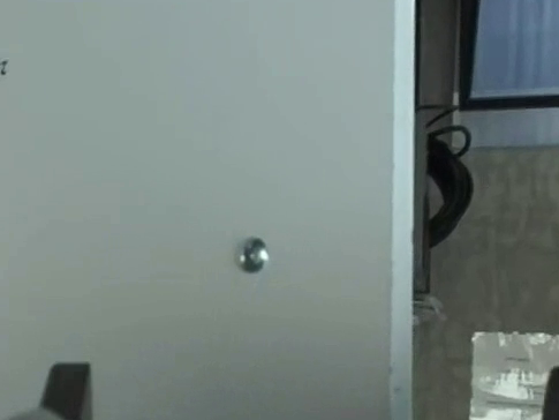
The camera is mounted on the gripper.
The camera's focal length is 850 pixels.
Q1. How far is the surface at (505, 259) beyond the surface at (296, 345) as seen from the camera, in metres? Leave out the unit.
A1. 2.4

Q2. Can you tell if the surface at (541, 0) is more than 1.2 metres away from the camera?
A2. Yes.

Q3. Work out whether the surface at (89, 23) or the surface at (446, 38) is the more distant one.
A3. surface at (446, 38)

Q4. What's the camera depth reading for the surface at (262, 152), in metres? Leave out the unit.
A4. 0.2

Q5. How far from the camera would you say the surface at (496, 355) is, in metres? Leave out the unit.
A5. 2.5

Q6. Taking depth into account, what's the distance between the surface at (89, 23) and the surface at (496, 355), in metres? Leave out the unit.
A6. 2.4

